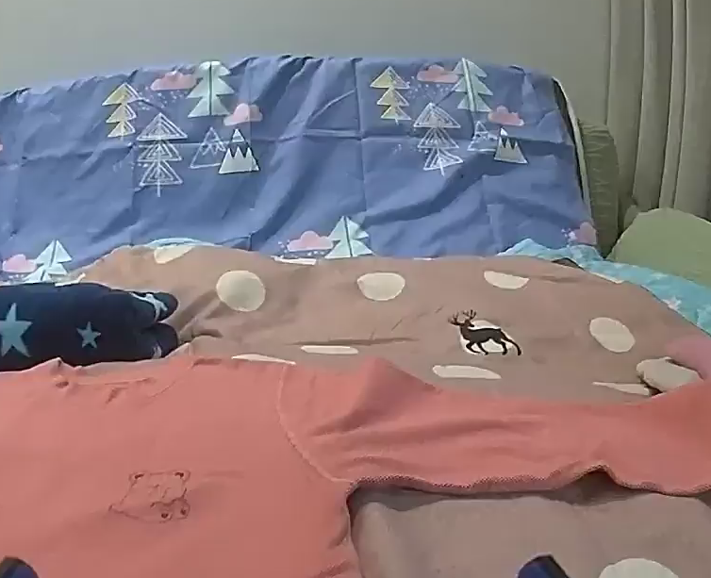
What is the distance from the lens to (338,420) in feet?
1.333

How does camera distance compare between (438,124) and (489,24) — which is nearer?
(438,124)

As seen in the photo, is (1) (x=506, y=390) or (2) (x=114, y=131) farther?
(2) (x=114, y=131)

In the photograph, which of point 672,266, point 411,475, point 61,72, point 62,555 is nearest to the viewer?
point 62,555

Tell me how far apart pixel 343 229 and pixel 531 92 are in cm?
61.3

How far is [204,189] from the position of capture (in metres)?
1.157

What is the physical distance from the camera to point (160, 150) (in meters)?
1.158

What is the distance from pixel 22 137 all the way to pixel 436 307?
0.982m

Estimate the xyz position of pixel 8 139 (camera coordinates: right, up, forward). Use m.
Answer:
(-0.761, 0.374, 1.116)

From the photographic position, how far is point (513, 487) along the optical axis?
34.5cm

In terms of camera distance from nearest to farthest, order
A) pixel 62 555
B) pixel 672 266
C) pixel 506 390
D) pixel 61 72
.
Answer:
pixel 62 555, pixel 506 390, pixel 672 266, pixel 61 72

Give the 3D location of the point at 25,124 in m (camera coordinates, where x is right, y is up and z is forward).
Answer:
(-0.720, 0.404, 1.127)

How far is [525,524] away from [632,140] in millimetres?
1521

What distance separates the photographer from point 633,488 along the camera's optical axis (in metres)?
0.336

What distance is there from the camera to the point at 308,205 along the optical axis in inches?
46.94

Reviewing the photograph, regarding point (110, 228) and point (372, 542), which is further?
point (110, 228)

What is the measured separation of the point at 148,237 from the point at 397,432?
87.6 cm

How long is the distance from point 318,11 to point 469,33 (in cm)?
40.2

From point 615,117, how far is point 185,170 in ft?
3.994

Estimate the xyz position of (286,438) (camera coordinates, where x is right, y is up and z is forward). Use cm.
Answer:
(-4.8, -10.4, 39.4)

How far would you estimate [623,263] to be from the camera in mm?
1213

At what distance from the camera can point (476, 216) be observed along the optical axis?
3.989 ft

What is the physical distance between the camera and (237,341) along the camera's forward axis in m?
0.683
